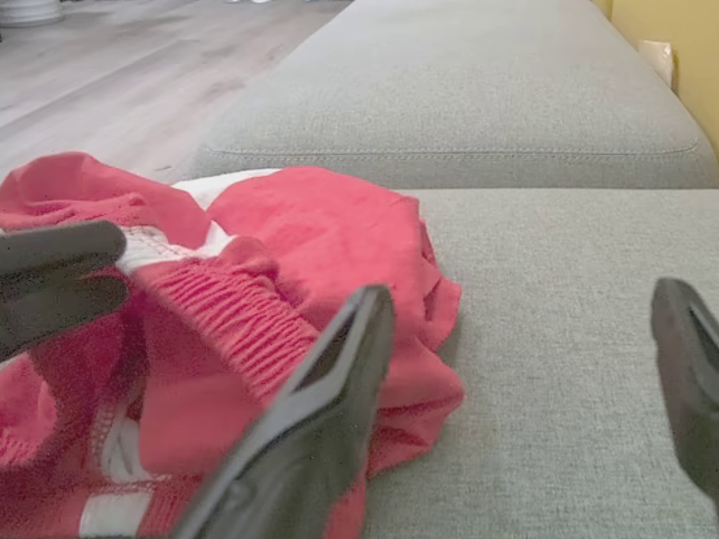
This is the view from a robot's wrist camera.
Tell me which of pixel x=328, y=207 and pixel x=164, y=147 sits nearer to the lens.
pixel x=328, y=207
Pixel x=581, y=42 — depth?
~891mm
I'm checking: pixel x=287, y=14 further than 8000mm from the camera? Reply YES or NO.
NO
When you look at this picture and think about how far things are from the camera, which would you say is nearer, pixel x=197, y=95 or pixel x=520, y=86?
pixel x=520, y=86
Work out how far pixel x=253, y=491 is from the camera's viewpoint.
~74mm
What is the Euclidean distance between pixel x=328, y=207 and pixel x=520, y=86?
~512mm
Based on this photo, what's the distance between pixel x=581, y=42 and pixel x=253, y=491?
~953mm
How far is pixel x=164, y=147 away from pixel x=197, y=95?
~465mm
